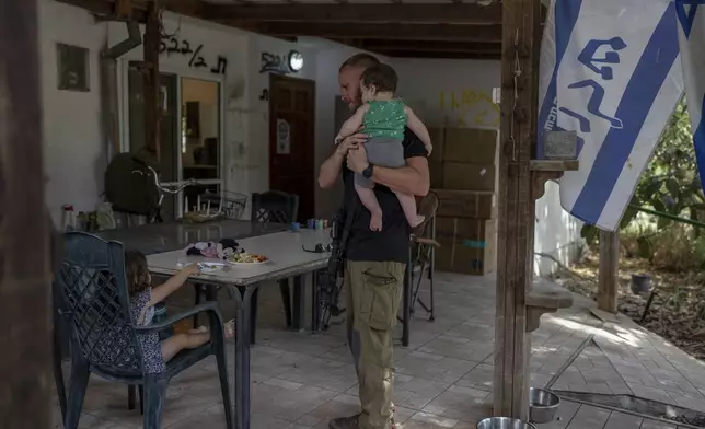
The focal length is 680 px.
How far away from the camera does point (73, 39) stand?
535 centimetres

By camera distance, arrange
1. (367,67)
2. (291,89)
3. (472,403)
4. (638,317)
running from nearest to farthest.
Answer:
(367,67) → (472,403) → (638,317) → (291,89)

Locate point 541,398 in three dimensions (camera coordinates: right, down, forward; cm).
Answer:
(97, 95, 351)

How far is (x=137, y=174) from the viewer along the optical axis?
215 inches

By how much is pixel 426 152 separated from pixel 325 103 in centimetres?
599

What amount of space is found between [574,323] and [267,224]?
2.54 m

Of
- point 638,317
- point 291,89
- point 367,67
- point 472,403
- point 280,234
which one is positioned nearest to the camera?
point 367,67

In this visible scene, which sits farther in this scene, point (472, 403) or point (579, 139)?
point (472, 403)

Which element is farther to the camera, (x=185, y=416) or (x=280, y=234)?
(x=280, y=234)

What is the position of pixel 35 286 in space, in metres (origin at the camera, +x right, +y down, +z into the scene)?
(-0.31, 0.07, 0.67)

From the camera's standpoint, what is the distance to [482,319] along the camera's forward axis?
541 cm

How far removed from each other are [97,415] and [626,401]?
2738 mm

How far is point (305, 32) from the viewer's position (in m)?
7.21

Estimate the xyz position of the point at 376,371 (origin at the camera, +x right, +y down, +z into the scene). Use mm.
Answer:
(99, 663, 2883)

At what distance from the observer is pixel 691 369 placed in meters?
4.38

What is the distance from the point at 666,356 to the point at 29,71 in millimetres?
4826

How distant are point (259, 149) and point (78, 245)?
504 cm

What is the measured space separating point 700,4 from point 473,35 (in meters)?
4.31

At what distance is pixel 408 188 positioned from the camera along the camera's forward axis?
2.77 m

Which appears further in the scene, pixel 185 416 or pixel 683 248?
pixel 683 248

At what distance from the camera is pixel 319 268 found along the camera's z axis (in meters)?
3.56

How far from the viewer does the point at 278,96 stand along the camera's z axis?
7848 mm

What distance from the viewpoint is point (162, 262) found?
335cm
